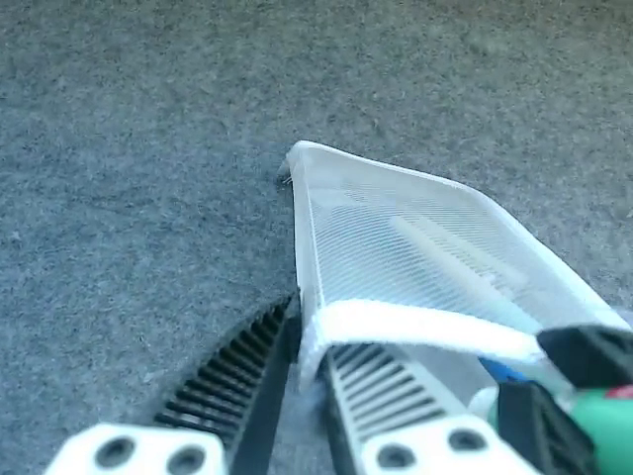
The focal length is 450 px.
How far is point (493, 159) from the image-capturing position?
12.59 inches

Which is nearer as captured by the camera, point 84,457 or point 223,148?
point 84,457

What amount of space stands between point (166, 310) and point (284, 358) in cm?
17.2

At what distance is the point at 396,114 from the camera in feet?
1.075

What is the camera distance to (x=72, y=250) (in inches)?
10.87

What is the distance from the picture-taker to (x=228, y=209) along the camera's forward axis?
0.292m

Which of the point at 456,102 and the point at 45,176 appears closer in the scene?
the point at 45,176

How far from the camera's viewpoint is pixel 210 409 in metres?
0.089

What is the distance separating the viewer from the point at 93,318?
0.264 metres

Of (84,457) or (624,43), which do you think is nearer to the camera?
(84,457)

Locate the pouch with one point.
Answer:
(414, 246)

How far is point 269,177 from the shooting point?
30.2cm

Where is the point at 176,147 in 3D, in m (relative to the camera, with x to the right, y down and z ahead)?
(-0.095, -0.060, 0.304)

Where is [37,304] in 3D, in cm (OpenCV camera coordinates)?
(-16.5, 4.0, 26.5)

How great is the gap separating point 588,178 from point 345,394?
30.5cm

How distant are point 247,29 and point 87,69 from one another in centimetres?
12.0

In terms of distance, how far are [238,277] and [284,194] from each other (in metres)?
0.064

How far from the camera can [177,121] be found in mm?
311
